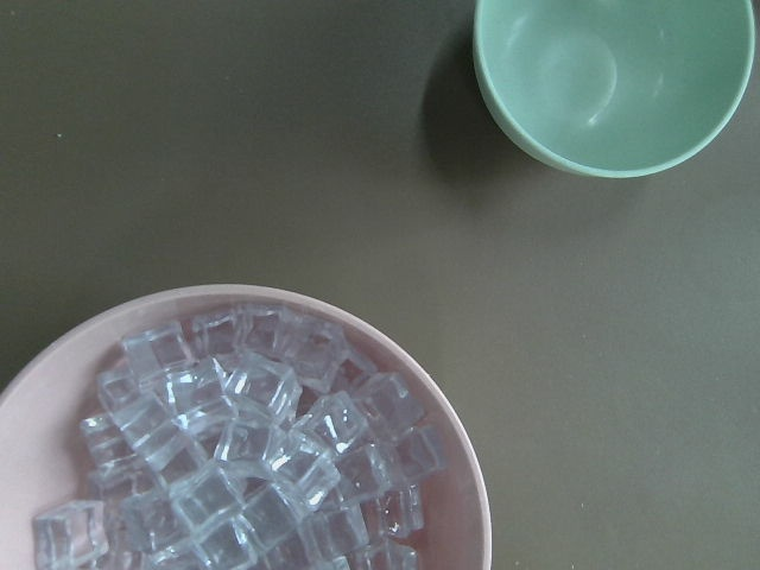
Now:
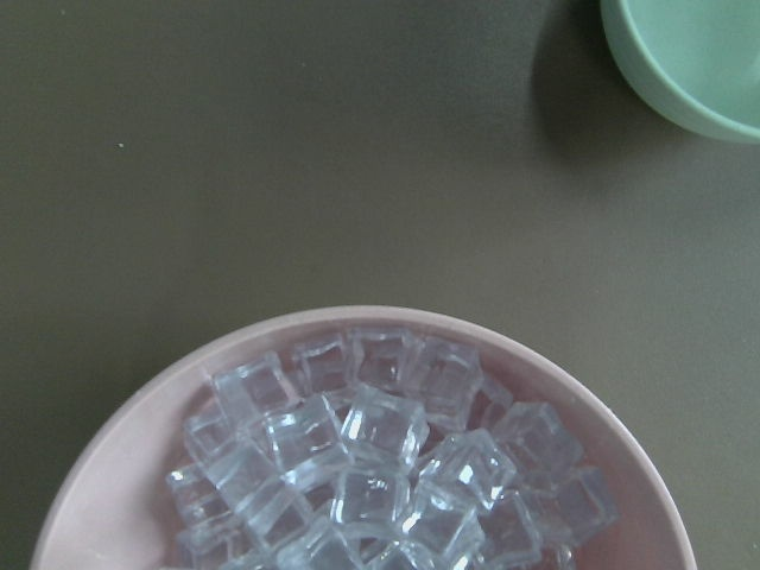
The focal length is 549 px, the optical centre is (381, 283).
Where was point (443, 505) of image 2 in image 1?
[308, 450]
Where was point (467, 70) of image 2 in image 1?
[367, 94]
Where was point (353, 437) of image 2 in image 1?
[237, 392]
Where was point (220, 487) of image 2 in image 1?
[123, 429]
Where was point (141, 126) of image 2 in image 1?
[79, 120]
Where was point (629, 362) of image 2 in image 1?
[488, 349]
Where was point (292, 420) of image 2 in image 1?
[189, 379]
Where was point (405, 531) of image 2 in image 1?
[274, 469]
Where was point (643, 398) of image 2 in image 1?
[497, 379]
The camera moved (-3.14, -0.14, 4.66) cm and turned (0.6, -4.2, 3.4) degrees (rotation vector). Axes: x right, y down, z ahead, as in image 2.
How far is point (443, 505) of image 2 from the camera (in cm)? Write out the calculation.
In image 1: (308, 450)
Lens distortion: small
Without the rotation = (308, 450) rotated by (-0.6, 4.2, -3.4) degrees = (359, 458)
Parallax in x = 359 - 443 = -84 px
Pixels from centre = 359 - 381 = -22 px
Depth = (focal length · move right - pixels from centre · move ahead) / parallax = (549 · (-3.14) - (-22) · 4.66) / (-84) = (-1723.86 - (-102.52)) / (-84) = -1621.34 / (-84) = 19.3 cm
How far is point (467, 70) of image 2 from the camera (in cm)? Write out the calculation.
In image 1: (367, 94)
Lens distortion: small
Without the rotation = (367, 94) rotated by (-0.6, 4.2, -3.4) degrees = (396, 100)
Parallax in x = 396 - 467 = -71 px
Pixels from centre = 396 - 381 = 15 px
Depth = (focal length · move right - pixels from centre · move ahead) / parallax = (549 · (-3.14) - 15 · 4.66) / (-71) = (-1723.86 - 69.9) / (-71) = -1793.76 / (-71) = 25.3 cm
